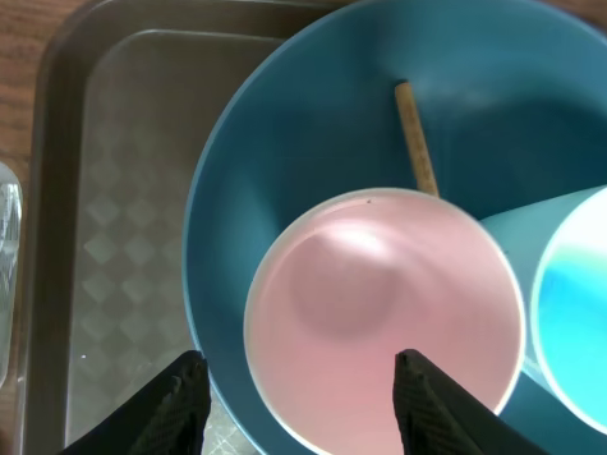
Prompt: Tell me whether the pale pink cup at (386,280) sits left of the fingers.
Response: no

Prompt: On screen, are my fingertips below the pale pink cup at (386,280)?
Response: yes

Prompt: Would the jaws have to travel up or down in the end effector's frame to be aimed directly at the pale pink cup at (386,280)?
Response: down

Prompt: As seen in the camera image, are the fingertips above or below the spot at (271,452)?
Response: above

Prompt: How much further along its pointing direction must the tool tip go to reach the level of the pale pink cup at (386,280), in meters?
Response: approximately 0.082 m

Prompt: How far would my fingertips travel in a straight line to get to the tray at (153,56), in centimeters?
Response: approximately 16.5 cm

